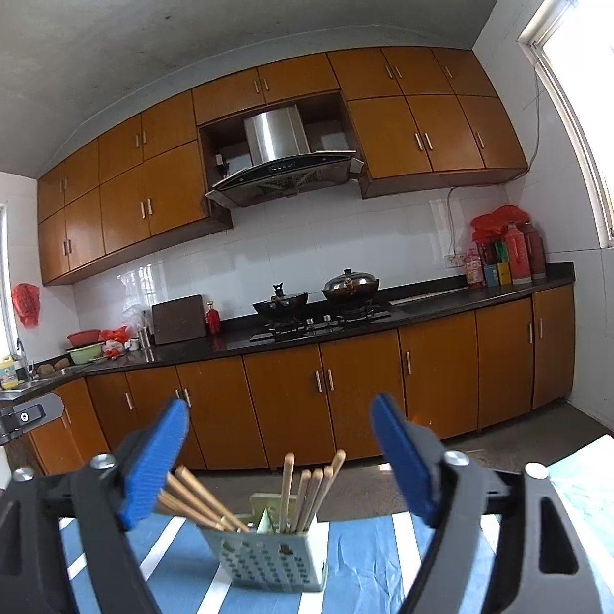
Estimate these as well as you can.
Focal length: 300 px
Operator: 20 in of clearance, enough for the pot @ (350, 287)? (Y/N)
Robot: Y.
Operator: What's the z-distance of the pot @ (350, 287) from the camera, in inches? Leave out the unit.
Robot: 60
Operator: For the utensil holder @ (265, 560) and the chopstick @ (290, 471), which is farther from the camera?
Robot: utensil holder
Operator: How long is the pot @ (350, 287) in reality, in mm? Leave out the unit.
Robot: 288
